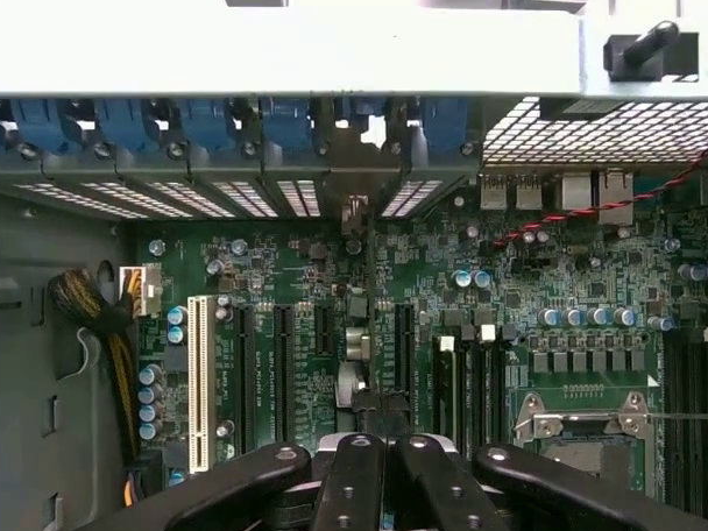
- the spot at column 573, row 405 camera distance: 23.7 cm.
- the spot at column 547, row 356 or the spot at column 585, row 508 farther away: The spot at column 547, row 356.
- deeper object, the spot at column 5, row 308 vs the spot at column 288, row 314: The spot at column 288, row 314.
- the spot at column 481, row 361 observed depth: 23.4 cm.
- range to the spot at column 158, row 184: 14.4 cm.
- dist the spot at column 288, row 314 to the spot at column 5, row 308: 11.7 cm.
